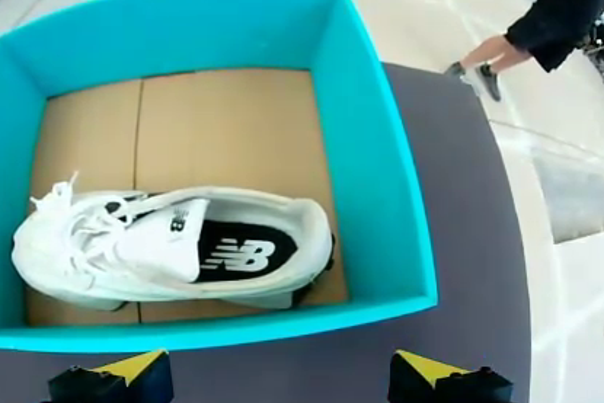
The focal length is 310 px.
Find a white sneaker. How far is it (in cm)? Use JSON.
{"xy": [243, 246], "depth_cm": 25.4}
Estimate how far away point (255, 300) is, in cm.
24.6
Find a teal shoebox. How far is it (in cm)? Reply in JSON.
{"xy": [205, 25], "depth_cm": 24.9}
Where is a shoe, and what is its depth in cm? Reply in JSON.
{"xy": [489, 79], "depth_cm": 147.3}
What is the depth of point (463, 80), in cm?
41.7
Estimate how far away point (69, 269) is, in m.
0.191
